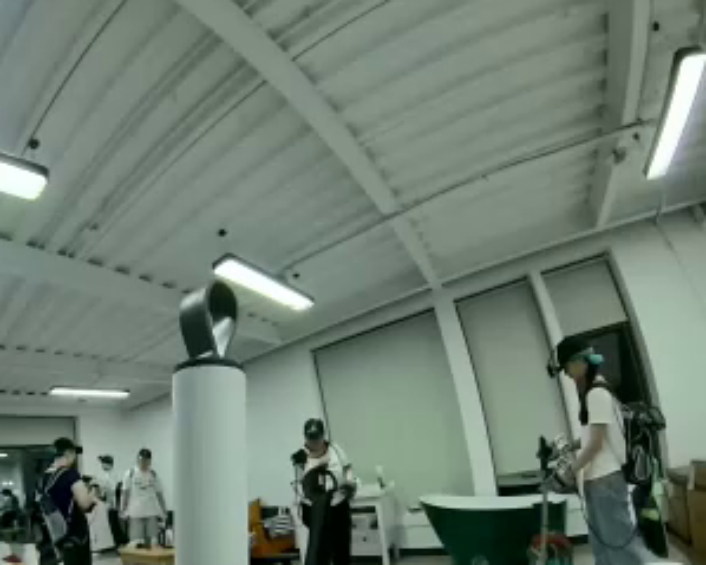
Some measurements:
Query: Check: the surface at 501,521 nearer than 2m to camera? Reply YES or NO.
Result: NO.
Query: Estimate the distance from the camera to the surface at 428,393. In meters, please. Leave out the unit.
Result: 3.85
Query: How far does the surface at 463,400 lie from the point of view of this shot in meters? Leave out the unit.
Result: 3.61
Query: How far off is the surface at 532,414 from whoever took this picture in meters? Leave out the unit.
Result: 3.43
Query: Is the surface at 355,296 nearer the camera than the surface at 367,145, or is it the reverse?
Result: surface at 367,145
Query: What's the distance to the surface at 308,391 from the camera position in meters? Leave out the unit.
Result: 4.30
